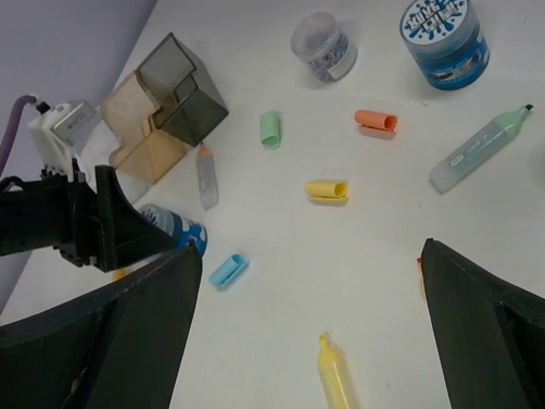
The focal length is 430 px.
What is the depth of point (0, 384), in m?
0.058
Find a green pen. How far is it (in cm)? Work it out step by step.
Pixel: (503, 129)
Opposite edges: (433, 184), (532, 106)
Span in pixels = √((532 − 433)² + (184 − 106)²) = 126 px
Actual span ≈ 10.4 cm
Depth = focal length × actual span / span in pixels = 430 × 10.4 / 126 = 35.5 cm
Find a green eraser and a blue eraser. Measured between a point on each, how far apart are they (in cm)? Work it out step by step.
Green eraser: pixel (269, 119), depth ≈ 51.5 cm
Blue eraser: pixel (235, 263), depth ≈ 45.9 cm
Gap across the image ≈ 16.7 cm
Depth gap = 51.5 − 45.9 = 5.6 cm
Distance = √(gap across the image² + depth gap²) = √(16.7² + 5.6²) = 17.6 cm
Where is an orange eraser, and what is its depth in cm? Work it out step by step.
Pixel: (378, 121)
Opposite edges: (356, 117), (396, 124)
Span in pixels = √((396 − 356)² + (124 − 117)²) = 41 px
Actual span ≈ 4.2 cm
Depth = focal length × actual span / span in pixels = 430 × 4.2 / 41 = 44.0 cm
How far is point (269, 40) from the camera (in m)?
0.602
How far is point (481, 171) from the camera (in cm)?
36.8
